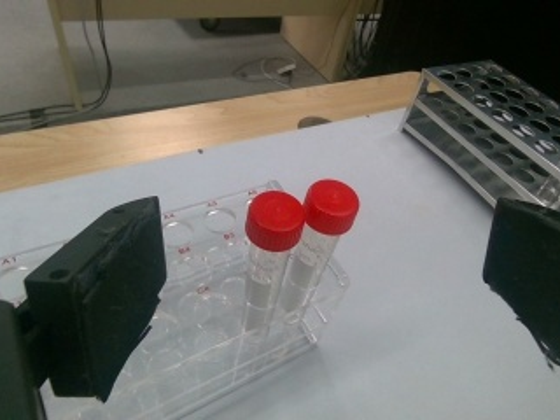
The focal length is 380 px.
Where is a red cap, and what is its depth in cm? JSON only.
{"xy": [275, 217], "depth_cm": 13.3}
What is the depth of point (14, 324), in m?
0.058
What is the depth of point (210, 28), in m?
2.139
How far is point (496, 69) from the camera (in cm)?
40.2
